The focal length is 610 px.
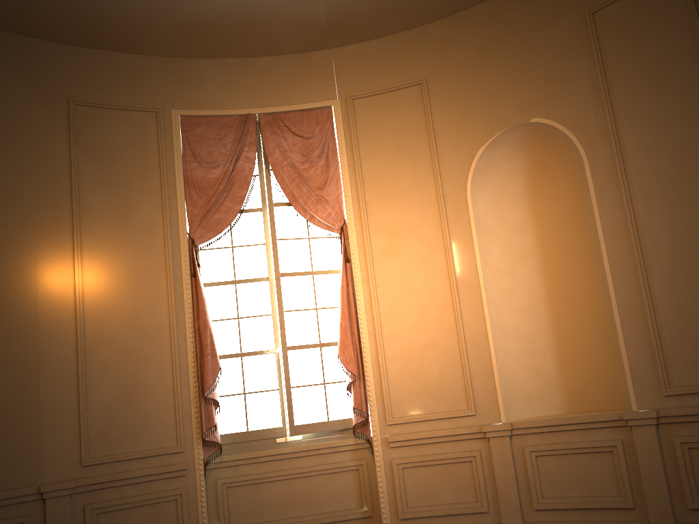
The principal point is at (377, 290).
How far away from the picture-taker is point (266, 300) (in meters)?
5.15

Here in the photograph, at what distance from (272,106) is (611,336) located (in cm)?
338

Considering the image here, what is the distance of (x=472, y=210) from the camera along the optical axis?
4822 mm

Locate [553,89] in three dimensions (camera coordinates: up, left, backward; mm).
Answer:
(1525, -1334, -4593)

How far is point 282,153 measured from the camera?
5.21 metres

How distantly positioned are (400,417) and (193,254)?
83.4 inches

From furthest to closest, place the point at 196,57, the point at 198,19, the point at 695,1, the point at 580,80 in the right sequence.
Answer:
1. the point at 196,57
2. the point at 198,19
3. the point at 580,80
4. the point at 695,1

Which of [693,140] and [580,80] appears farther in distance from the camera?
[580,80]

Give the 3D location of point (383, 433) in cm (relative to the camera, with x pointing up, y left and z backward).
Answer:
(-113, -5, -476)

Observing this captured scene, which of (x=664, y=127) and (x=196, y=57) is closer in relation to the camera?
(x=664, y=127)

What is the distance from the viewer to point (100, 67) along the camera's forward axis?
4.94 m

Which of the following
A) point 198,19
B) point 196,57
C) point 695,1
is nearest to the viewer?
point 695,1

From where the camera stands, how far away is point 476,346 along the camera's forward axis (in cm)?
468

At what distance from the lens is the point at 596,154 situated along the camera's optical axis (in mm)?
4355

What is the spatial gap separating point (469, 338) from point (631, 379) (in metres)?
1.19

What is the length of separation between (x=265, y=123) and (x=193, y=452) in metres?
2.78

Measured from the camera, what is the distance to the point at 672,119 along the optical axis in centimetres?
400

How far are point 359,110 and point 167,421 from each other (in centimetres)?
300

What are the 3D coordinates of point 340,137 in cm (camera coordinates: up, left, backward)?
(131, 31, -520)

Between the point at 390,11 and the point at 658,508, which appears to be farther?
the point at 390,11

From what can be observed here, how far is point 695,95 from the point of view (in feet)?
12.8

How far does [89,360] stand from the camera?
444cm

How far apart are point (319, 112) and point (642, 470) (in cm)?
378
